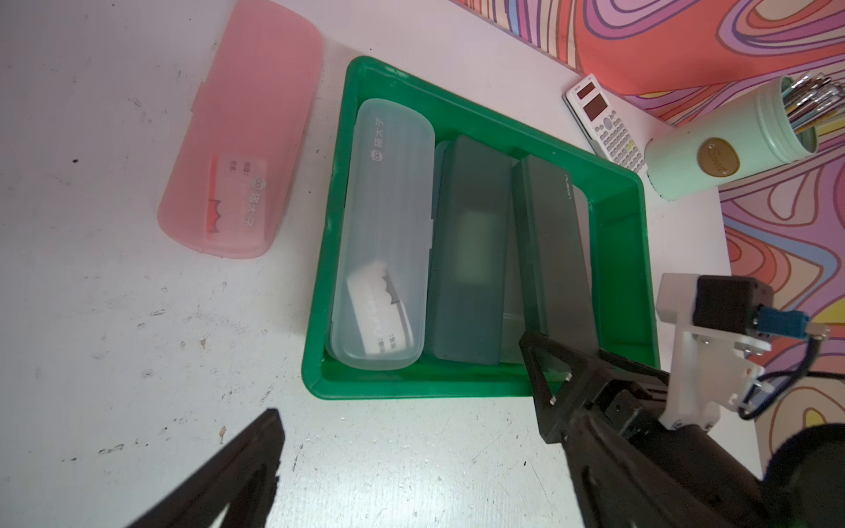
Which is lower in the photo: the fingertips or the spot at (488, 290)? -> The fingertips.
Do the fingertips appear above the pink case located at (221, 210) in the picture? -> No.
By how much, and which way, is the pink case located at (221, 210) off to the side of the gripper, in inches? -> Left by 5.9 inches.
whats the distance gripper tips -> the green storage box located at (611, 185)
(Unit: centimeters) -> Approximately 39.4 centimeters.
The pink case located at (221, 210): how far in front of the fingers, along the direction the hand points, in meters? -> Approximately 0.150 meters.
